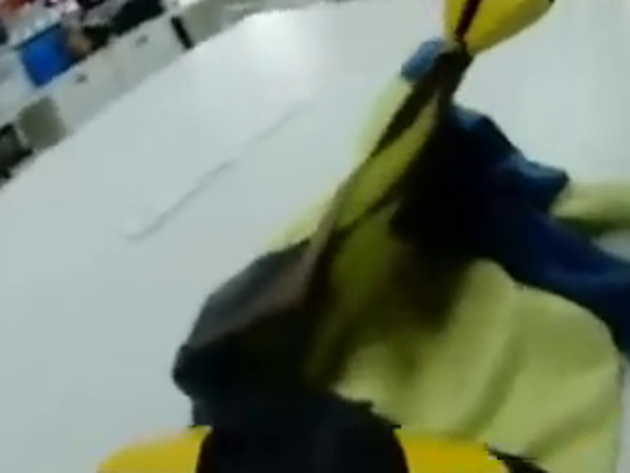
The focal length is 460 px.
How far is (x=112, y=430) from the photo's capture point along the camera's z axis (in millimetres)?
266

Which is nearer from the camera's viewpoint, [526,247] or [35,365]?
[526,247]

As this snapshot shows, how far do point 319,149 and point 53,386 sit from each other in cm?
33.0

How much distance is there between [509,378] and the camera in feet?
0.667

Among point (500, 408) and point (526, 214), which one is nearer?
point (500, 408)

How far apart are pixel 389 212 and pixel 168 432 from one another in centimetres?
18.3

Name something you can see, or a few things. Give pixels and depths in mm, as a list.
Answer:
- white table (20,360): 355 mm

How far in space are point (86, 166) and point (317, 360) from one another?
0.609m

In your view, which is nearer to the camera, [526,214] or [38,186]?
[526,214]

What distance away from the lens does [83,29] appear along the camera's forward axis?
79.72 inches

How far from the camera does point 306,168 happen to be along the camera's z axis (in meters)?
0.433

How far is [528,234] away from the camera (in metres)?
0.230

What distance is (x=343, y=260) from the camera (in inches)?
9.13

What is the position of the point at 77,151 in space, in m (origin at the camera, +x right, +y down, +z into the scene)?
(-0.441, -0.160, 0.772)

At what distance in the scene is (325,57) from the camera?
0.678 meters

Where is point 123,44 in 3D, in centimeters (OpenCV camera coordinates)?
(-97.9, -99.2, 209.3)

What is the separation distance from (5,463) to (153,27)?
7.884 ft

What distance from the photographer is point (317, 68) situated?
2.123ft
